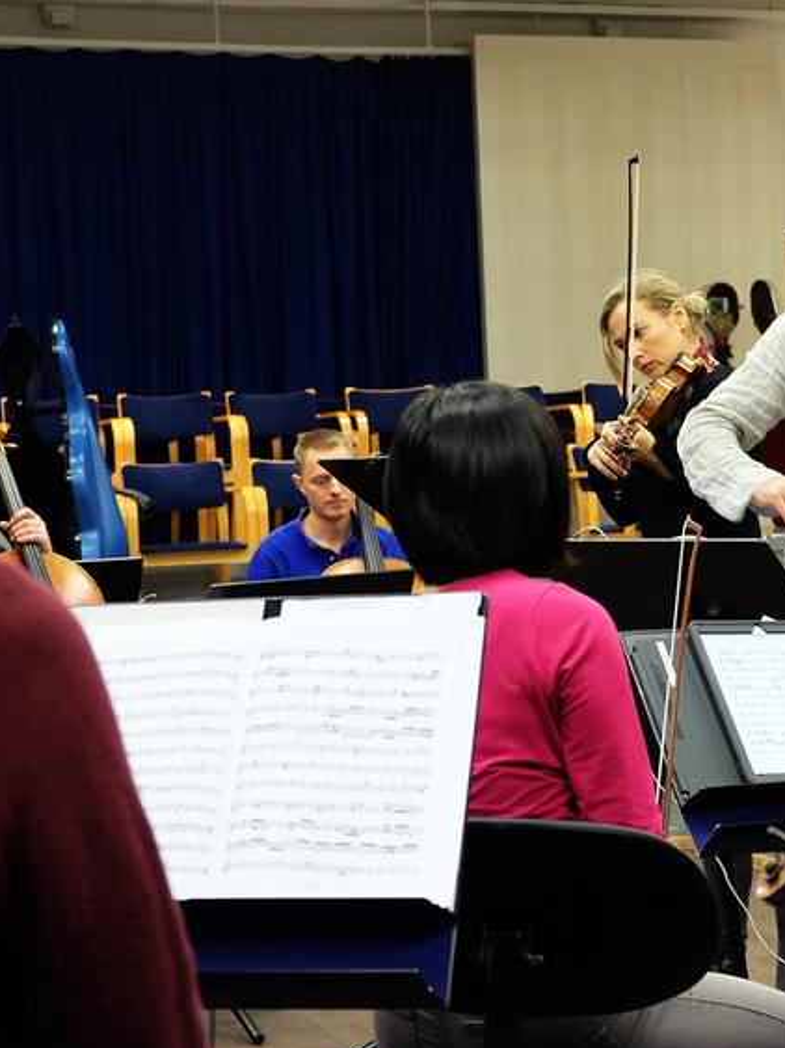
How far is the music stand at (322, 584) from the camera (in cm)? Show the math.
Endpoints: (206, 595), (415, 581)
Physical span ≈ 39.0 cm
Span in the image = sqrt((415 - 206)^2 + (595 - 581)^2) = 209 px
Focal length ≈ 1800 px
Depth = focal length * physical span / span in the image = 1800 * 39.0 / 209 = 335.9 cm
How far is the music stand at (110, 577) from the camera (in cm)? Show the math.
Endpoints: (77, 563), (144, 563)
Physical span ≈ 17.0 cm
Span in the image = 144 - 77 = 67 px
Depth = focal length * physical span / span in the image = 1800 * 17.0 / 67 = 456.7 cm
